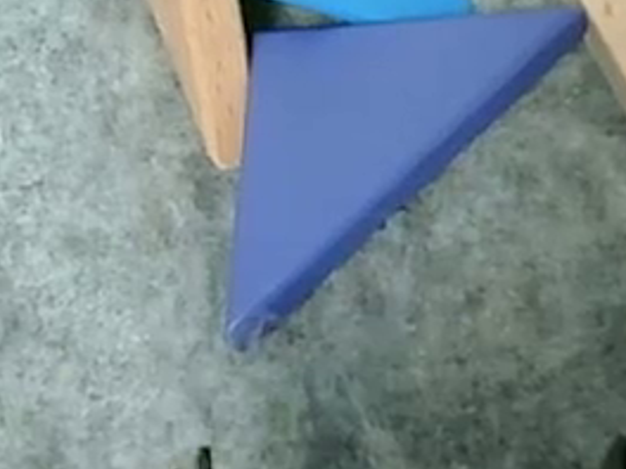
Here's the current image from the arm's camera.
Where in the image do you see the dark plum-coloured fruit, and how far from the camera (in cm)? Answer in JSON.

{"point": null, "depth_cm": null}

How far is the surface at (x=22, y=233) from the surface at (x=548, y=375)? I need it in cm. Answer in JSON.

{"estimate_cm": 7.6}

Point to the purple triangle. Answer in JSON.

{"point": [356, 143]}

